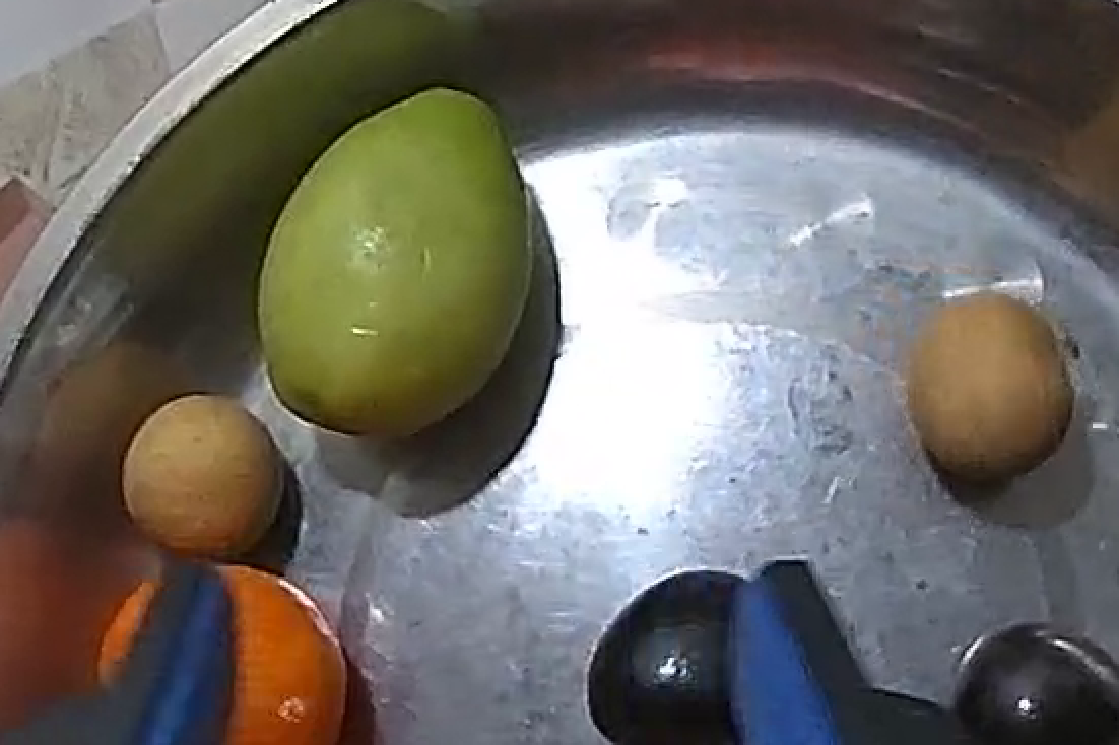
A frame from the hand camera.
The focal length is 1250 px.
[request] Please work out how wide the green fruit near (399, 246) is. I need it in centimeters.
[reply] 3.9
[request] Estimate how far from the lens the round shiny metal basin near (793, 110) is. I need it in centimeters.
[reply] 19.8
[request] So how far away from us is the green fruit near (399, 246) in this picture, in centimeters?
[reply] 17.4
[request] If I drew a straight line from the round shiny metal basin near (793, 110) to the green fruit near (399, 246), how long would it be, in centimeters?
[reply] 7.1
